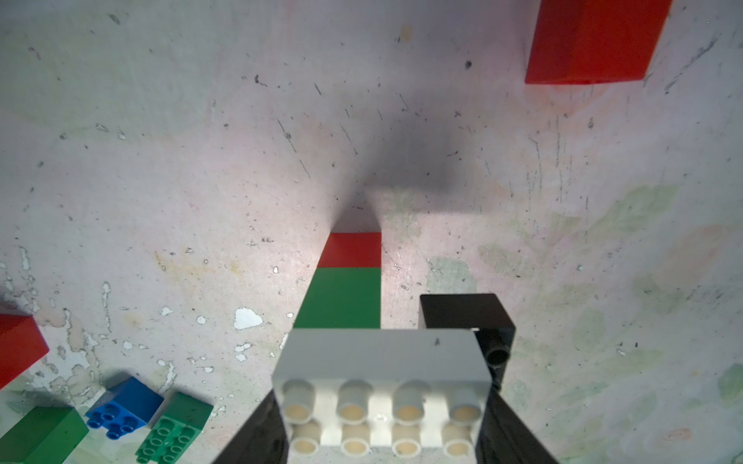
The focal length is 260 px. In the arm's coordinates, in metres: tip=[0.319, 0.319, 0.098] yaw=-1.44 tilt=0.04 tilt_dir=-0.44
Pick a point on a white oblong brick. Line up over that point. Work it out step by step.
White oblong brick: pixel (382, 385)
Going straight down, the gripper lands at: (374, 263)
Error right in the image ~ 0.002 m
Error up in the image ~ 0.027 m (as if seen from straight overhead; perspective puts the point's pixel below the landing spot)
Image right, in the arm's axes = (cos(yaw), sin(yaw)) = (cos(-1.44), sin(-1.44)) = (0.130, -0.991)
Image up, in the arm's axes = (-sin(yaw), cos(yaw)) = (0.991, 0.130)
Move = error right * image right + error up * image up = 0.002 * (0.130, -0.991) + 0.027 * (0.991, 0.130) = (0.027, 0.002) m
Goal = tip + move = (0.319, 0.319) + (0.027, 0.002) = (0.346, 0.321) m
Length of the move = sqrt(0.027**2 + 0.002**2) = 0.027 m
Lined up already (within 0.02 m)? 0.027 >= 0.02, so no
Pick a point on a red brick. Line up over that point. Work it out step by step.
Red brick: pixel (353, 248)
Going straight down, the gripper lands at: (374, 263)
Error right in the image ~ -0.011 m
Error up in the image ~ 0.021 m
Image right, in the arm's axes = (cos(yaw), sin(yaw)) = (cos(-1.44), sin(-1.44)) = (0.130, -0.991)
Image up, in the arm's axes = (-sin(yaw), cos(yaw)) = (0.991, 0.130)
Move = error right * image right + error up * image up = -0.011 * (0.130, -0.991) + 0.021 * (0.991, 0.130) = (0.019, 0.014) m
Goal = tip + move = (0.319, 0.319) + (0.019, 0.014) = (0.338, 0.333) m
Length of the move = sqrt(0.019**2 + 0.014**2) = 0.024 m
Lined up already (within 0.02 m)? 0.024 >= 0.02, so no
